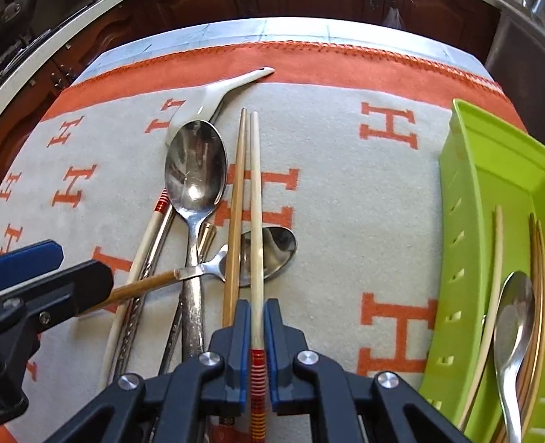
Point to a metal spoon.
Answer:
(514, 308)

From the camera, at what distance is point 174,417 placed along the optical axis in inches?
1.89

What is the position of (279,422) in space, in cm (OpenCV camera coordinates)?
(0.5, 9.7, 9.9)

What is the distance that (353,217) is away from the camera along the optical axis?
145mm

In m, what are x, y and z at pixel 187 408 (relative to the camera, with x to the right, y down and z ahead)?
(-0.021, 0.048, 0.052)

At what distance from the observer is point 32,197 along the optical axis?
190mm

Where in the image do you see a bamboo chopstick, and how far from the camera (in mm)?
[235,201], 144 mm

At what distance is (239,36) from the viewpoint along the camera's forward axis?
0.275 meters

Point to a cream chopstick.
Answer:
(256, 223)

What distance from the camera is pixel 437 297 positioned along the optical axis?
11.9cm

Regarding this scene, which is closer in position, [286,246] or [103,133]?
[286,246]

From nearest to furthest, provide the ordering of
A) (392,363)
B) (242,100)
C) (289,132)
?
(392,363) < (289,132) < (242,100)

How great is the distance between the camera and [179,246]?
0.481 feet

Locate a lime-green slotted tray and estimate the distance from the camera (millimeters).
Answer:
(464, 201), 106 millimeters

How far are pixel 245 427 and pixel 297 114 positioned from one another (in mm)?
204

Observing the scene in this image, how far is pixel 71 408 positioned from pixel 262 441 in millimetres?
133

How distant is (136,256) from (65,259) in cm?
7.5

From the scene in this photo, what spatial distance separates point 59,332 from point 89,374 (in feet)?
0.139

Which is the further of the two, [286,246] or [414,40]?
[414,40]

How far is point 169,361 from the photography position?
116 millimetres

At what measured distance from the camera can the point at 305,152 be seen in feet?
0.553
